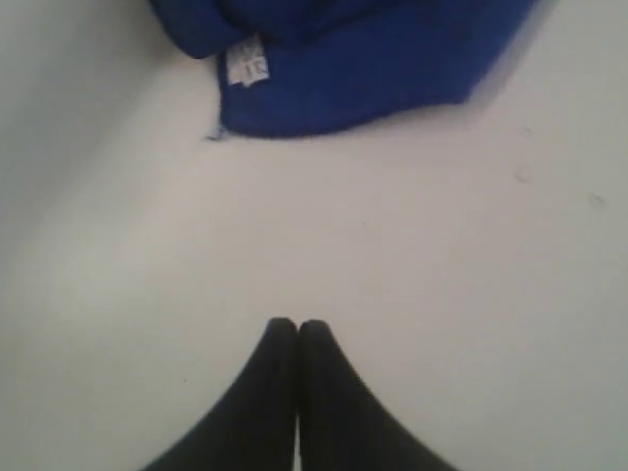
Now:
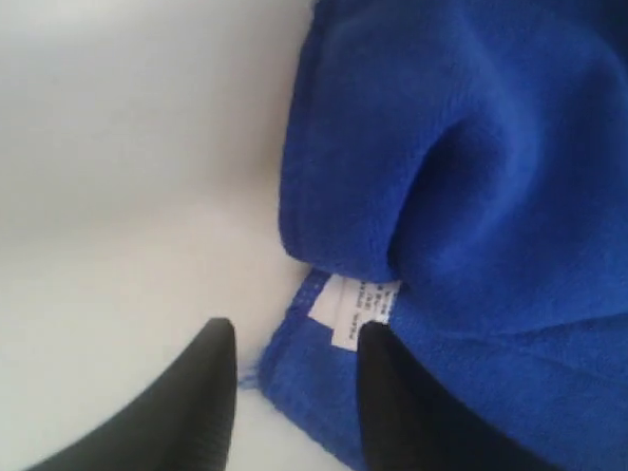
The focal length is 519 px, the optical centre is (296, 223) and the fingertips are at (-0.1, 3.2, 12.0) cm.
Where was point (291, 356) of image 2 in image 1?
[232, 108]
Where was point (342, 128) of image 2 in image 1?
out of view
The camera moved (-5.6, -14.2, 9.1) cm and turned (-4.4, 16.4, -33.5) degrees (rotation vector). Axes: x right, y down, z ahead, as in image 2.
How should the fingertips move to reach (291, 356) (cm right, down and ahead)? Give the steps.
In image 1: (232, 108)
Lens distortion: small
Without the rotation = (232, 108) rotated by (4.4, -16.4, 33.5) degrees = (173, -3)
Parallax in y = -3 - 356 = -359 px
Pixels from centre = -3 - 223 = -226 px
Depth = (focal length * move down - pixels from centre * move ahead) / parallax = (519 * (-14.2) - (-226) * 9.1) / (-359) = (-7369.8 - (-2056.6)) / (-359) = -5313.2 / (-359) = 14.8 cm
Right of the camera = (x - centre x) * depth / focal length = (291 - 296) * 14.8 / 519 = -0.1 cm
Down from the camera = (y - centre y) * depth / focal length = (356 - 223) * 14.8 / 519 = 3.8 cm
From the fingertips = (right, down, depth) - fingertips = (-0.1, 3.8, 14.8) - (-0.1, 3.2, 12.0) = (0.0, 0.6, 2.8) cm
Between the fingers? no
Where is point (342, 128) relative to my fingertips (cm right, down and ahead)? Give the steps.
In image 1: out of view, so can't triangulate
Estimated depth ~ 14.1 cm
Right of the camera = (x - centre x) * depth / focal length = (342 - 296) * 14.1 / 519 = 1.2 cm
Down from the camera = (y - centre y) * depth / focal length = (128 - 223) * 14.1 / 519 = -2.6 cm
From the fingertips = (right, down, depth) - fingertips = (1.2, -2.6, 14.1) - (-0.1, 3.2, 12.0) = (1.3, -5.8, 2.1) cm
Between the fingers? no
